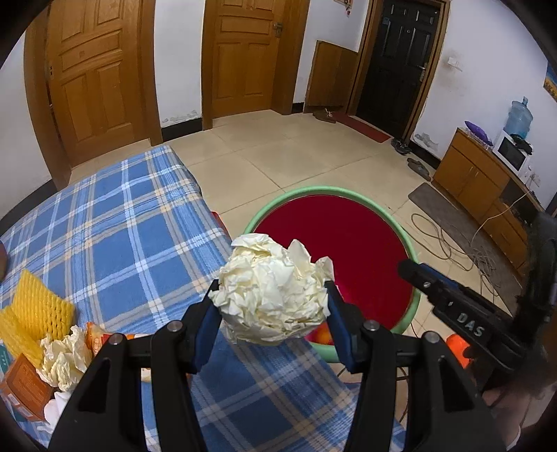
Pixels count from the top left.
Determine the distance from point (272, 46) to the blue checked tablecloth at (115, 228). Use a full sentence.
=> Taking depth into account, point (272, 46) and the blue checked tablecloth at (115, 228) are 2.21 meters apart.
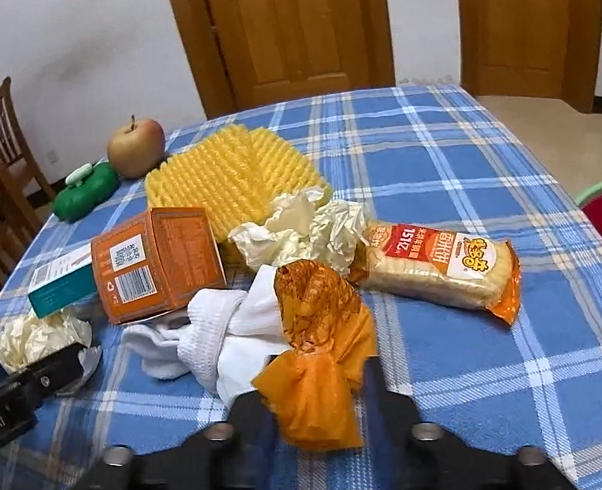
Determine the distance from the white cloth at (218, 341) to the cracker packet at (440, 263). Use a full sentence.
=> Taking depth into account, the white cloth at (218, 341) and the cracker packet at (440, 263) are 0.11 meters apart.
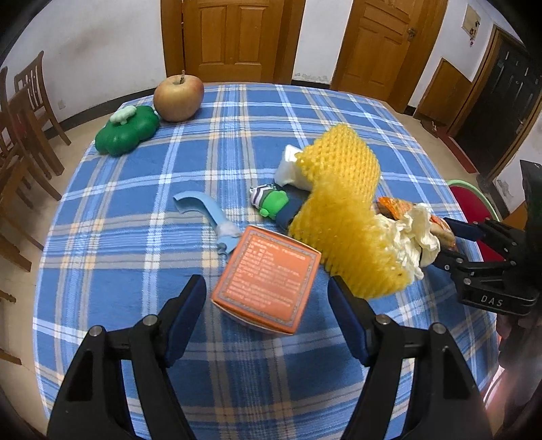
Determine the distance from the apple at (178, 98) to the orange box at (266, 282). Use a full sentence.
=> Taking depth into account, the apple at (178, 98) and the orange box at (266, 282) are 0.24 meters apart.
